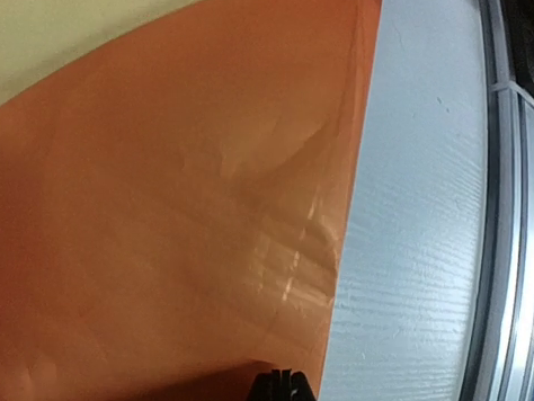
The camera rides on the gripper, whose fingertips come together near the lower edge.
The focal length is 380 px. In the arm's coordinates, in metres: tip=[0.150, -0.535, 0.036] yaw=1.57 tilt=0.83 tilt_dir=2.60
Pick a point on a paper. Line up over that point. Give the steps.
Paper: at (159, 208)
Going straight down, the gripper lands at: (265, 374)
Gap right in the picture ~ -0.032 m
Gap up in the picture ~ 0.047 m
Picture right, in the arm's axes = (cos(yaw), sin(yaw)) = (cos(1.57), sin(1.57)) = (0.001, 1.000)
Picture up, in the arm's axes = (-sin(yaw), cos(yaw)) = (-1.000, 0.001)
Move = gap right * picture right + gap up * picture up = -0.032 * (0.001, 1.000) + 0.047 * (-1.000, 0.001) = (-0.047, -0.032) m
New position = tip + move = (0.150, -0.535) + (-0.047, -0.032) = (0.103, -0.567) m
Length of the move = sqrt((-0.047)**2 + (-0.032)**2) = 0.057 m
Lined up before moving (within 0.02 m)? 0.057 >= 0.02, so no
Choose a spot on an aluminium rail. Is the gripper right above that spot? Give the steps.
Aluminium rail: at (519, 265)
Going straight down, the gripper lands at: (265, 374)
Gap right in the picture ~ 0.160 m
Gap up in the picture ~ 0.030 m
Picture right, in the arm's axes = (cos(yaw), sin(yaw)) = (cos(1.57), sin(1.57)) = (0.001, 1.000)
Picture up, in the arm's axes = (-sin(yaw), cos(yaw)) = (-1.000, 0.001)
Move = gap right * picture right + gap up * picture up = 0.160 * (0.001, 1.000) + 0.030 * (-1.000, 0.001) = (-0.030, 0.160) m
New position = tip + move = (0.150, -0.535) + (-0.030, 0.160) = (0.120, -0.375) m
Length of the move = sqrt((-0.030)**2 + 0.160**2) = 0.163 m
Lined up (within 0.02 m)? 0.163 >= 0.02, so no
